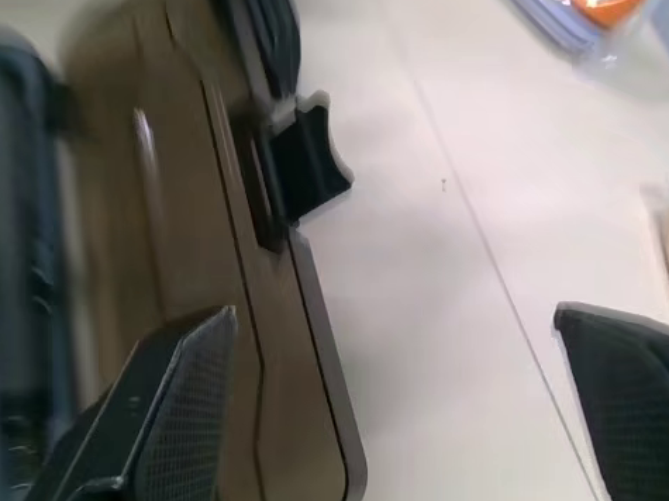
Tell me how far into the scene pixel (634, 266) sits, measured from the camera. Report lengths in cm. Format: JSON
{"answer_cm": 40.2}
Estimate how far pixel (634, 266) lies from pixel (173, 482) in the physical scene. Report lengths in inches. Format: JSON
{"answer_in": 16.1}
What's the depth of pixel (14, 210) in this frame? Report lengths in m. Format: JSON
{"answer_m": 0.203}
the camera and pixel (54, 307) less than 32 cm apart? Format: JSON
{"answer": true}
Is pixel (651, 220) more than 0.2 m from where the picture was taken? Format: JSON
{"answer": true}
